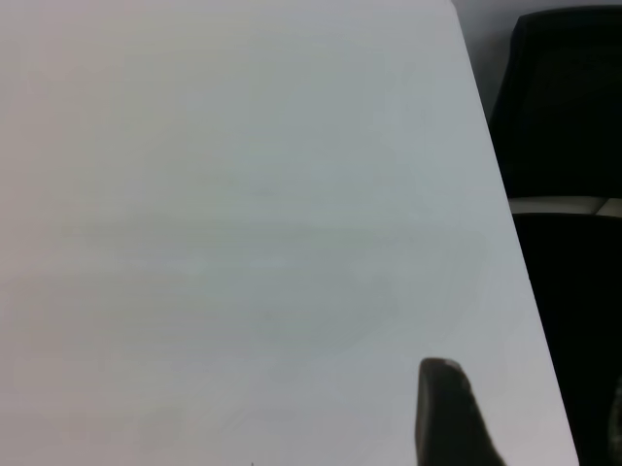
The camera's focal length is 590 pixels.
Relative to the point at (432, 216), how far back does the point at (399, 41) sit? 124 millimetres
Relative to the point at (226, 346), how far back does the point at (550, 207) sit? 599 millimetres
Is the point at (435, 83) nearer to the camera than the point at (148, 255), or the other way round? the point at (148, 255)
